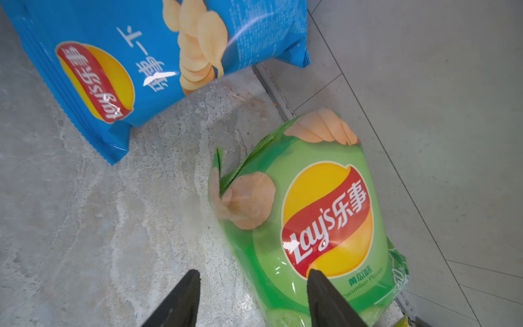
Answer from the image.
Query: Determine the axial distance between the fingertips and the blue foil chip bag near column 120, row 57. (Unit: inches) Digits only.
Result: 2
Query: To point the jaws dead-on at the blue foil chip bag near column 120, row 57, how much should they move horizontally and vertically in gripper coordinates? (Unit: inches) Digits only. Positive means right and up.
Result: -3, 4
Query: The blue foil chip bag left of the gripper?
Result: yes
